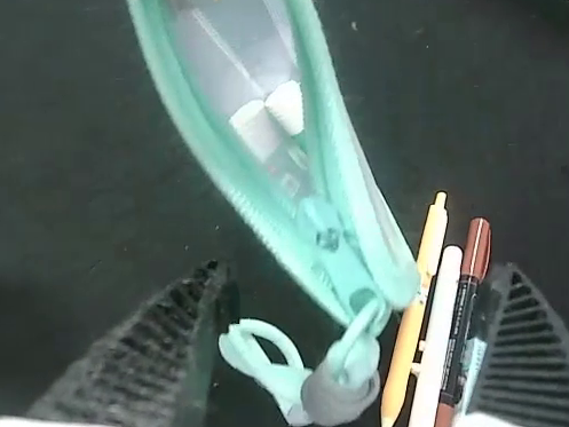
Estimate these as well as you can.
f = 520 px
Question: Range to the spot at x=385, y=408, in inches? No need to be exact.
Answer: 11 in.

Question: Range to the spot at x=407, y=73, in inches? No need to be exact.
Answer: 15 in.

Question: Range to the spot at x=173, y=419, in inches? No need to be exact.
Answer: 3 in.

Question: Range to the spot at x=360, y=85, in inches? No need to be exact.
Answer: 14 in.

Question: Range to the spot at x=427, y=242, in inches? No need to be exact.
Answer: 12 in.

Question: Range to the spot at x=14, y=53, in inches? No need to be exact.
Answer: 13 in.

